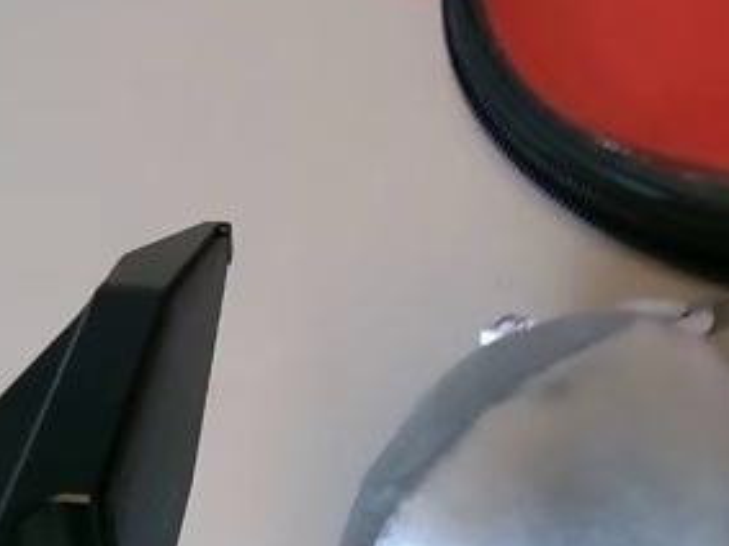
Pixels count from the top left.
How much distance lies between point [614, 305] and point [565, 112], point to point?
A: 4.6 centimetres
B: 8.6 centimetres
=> A
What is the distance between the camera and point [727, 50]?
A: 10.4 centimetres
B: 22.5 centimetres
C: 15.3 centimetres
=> B
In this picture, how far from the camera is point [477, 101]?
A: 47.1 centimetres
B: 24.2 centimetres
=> B
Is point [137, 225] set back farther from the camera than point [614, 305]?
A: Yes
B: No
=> A
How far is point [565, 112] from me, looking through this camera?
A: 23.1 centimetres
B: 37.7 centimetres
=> A
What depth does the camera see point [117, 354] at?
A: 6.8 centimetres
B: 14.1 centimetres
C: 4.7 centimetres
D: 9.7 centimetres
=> D
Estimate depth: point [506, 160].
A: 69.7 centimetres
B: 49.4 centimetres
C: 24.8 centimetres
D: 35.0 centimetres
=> C
